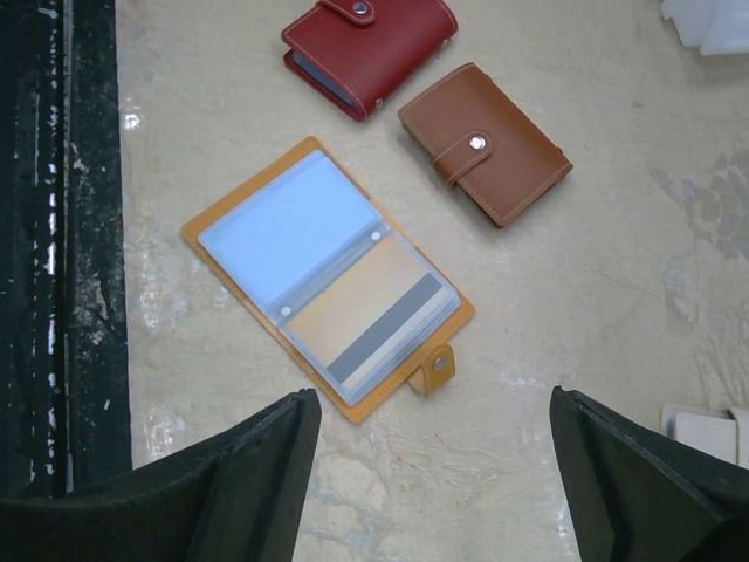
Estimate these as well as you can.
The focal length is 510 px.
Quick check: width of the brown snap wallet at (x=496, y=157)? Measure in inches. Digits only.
4.1
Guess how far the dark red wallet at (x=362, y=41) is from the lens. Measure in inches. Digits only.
13.4
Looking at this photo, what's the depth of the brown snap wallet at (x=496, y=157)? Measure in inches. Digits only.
13.3
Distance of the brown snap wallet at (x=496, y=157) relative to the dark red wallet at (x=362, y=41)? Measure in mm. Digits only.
120
